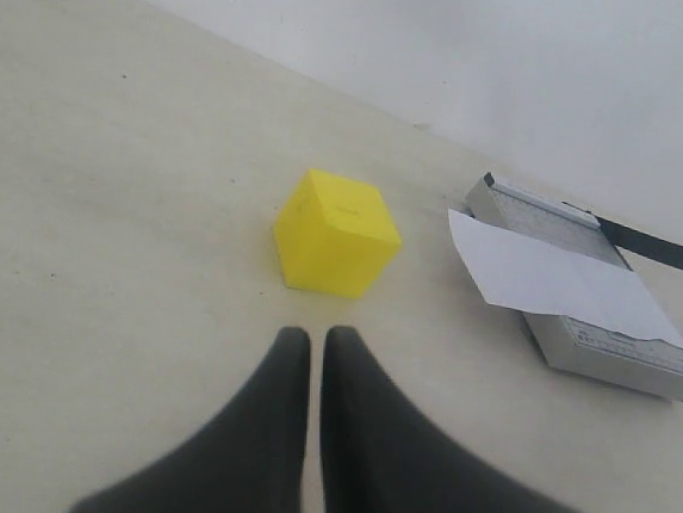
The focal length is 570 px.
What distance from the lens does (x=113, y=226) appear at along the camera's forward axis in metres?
0.352

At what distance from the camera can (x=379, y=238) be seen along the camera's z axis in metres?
0.381

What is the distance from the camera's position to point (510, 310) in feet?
1.735

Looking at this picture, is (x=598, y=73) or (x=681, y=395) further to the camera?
(x=598, y=73)

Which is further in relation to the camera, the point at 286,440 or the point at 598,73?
the point at 598,73

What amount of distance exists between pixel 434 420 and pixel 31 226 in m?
0.273

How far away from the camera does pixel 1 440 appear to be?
0.240m

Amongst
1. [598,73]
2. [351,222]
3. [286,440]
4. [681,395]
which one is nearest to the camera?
[286,440]

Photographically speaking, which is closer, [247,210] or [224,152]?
[247,210]

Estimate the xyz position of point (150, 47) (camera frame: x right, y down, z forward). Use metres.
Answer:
(-0.179, -0.196, 0.529)

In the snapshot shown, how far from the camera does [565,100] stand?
0.731 m

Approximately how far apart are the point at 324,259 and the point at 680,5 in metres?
0.550

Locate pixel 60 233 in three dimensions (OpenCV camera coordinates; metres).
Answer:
(-0.163, -0.013, 0.327)

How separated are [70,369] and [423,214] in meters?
0.381

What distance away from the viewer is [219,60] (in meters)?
0.582

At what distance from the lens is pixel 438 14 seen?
0.634m

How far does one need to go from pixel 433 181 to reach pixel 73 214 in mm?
405

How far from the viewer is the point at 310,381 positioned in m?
0.104

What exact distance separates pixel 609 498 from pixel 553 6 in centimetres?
49.7

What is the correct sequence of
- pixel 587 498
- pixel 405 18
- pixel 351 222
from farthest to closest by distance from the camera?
pixel 405 18, pixel 587 498, pixel 351 222

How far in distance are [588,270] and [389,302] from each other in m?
0.257

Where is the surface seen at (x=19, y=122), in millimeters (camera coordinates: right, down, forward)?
(-213, -89, 372)

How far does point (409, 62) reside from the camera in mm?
672
